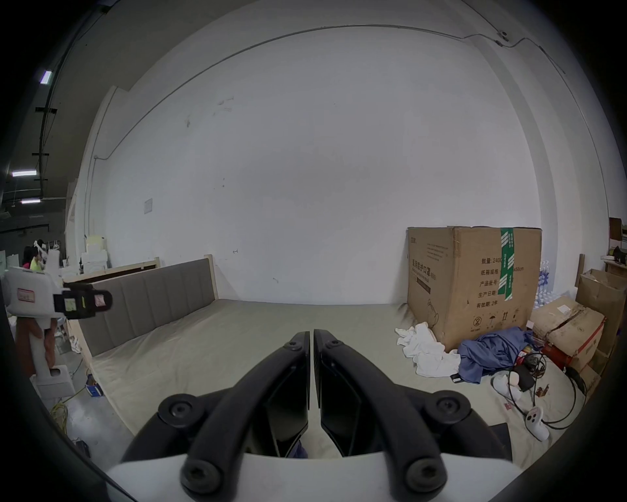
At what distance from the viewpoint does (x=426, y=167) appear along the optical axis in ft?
3.326

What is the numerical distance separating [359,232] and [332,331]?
62.9 cm

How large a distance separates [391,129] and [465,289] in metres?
1.107

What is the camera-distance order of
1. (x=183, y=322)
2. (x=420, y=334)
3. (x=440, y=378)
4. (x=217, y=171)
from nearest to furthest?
(x=440, y=378) < (x=420, y=334) < (x=183, y=322) < (x=217, y=171)

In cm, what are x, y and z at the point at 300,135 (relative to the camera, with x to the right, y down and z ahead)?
(-9.3, -83.5, 117.4)

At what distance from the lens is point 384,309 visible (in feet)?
3.508

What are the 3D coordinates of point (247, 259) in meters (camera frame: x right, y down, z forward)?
(-0.509, 0.064, 1.366)

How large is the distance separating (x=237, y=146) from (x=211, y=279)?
44.31 inches

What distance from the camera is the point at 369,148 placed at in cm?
108.6

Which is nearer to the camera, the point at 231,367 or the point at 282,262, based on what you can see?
the point at 231,367

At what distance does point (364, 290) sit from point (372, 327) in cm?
36.2

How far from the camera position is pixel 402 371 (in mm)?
519

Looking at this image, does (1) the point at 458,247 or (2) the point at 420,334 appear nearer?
(1) the point at 458,247

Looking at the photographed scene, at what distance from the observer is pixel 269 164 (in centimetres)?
124.7

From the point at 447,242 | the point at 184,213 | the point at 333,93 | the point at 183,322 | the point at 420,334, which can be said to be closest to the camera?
the point at 447,242

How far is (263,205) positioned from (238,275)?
1.938 feet

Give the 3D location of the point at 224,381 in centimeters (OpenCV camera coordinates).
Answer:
(-31.7, 46.0, 50.1)

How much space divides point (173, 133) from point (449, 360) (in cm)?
289.6

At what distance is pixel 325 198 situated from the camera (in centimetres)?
118.9

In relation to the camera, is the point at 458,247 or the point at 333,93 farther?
the point at 333,93

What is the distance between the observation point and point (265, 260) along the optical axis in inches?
52.36

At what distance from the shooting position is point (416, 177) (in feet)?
3.411

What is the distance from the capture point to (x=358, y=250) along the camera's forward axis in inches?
46.46
